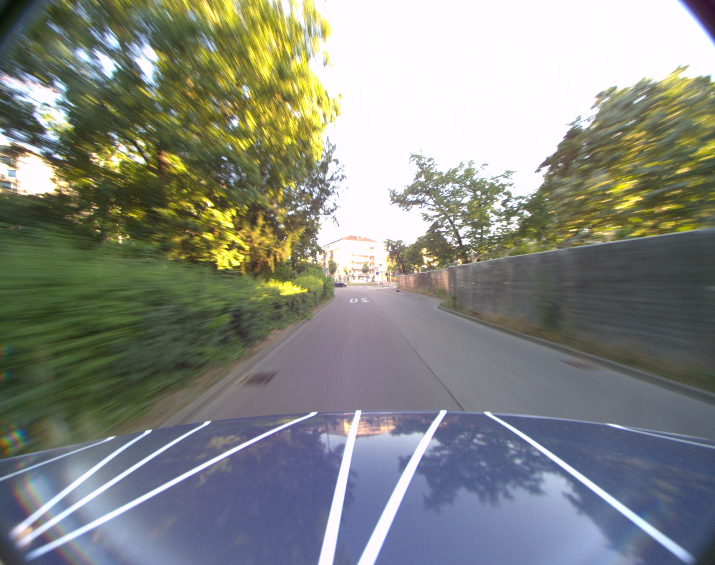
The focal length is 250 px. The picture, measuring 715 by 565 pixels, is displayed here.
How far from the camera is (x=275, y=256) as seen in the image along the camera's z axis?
37.7 feet

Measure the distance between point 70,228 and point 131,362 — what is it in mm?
5792

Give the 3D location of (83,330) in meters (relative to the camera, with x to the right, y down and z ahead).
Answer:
(-2.50, 0.41, 2.28)

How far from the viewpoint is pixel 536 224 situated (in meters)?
13.3

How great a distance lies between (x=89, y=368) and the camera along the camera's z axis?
2315 millimetres

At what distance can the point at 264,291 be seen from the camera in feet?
23.2

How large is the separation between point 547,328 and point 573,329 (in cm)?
68

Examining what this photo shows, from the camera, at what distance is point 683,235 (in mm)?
6684

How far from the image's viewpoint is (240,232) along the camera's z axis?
1071 cm

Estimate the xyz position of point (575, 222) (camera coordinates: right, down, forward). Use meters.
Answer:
(5.70, -1.66, 6.62)

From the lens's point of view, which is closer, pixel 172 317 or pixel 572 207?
pixel 172 317

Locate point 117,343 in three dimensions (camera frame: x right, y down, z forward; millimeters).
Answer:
(-2526, 606, 2632)

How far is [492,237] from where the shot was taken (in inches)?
693

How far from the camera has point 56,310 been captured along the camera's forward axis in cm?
218

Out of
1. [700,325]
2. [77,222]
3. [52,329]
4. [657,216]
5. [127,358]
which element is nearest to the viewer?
[52,329]

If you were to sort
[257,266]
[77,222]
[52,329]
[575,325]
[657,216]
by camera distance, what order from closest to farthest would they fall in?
1. [52,329]
2. [575,325]
3. [77,222]
4. [657,216]
5. [257,266]

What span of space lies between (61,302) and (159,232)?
624 centimetres

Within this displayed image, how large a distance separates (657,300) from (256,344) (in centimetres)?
740

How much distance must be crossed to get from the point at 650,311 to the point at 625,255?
1.03 meters

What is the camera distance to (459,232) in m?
19.7

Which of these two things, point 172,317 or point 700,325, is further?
point 700,325

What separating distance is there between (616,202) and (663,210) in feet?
3.53

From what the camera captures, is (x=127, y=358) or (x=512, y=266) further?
(x=512, y=266)
